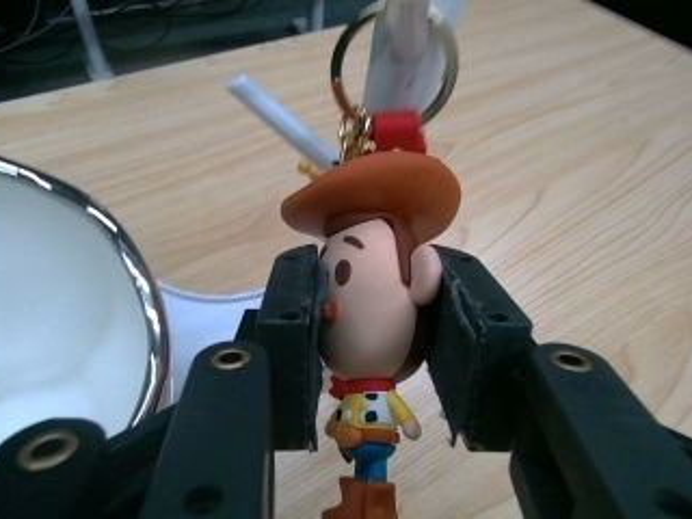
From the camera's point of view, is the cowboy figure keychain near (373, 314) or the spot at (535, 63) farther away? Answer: the spot at (535, 63)
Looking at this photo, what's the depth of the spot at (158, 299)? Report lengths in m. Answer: 0.132m
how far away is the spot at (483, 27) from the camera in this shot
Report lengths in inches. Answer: 17.2in
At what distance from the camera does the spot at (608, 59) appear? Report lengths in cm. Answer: 41.7cm
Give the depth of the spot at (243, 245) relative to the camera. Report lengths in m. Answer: 0.244m
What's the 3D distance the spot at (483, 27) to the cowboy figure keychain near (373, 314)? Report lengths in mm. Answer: 429mm
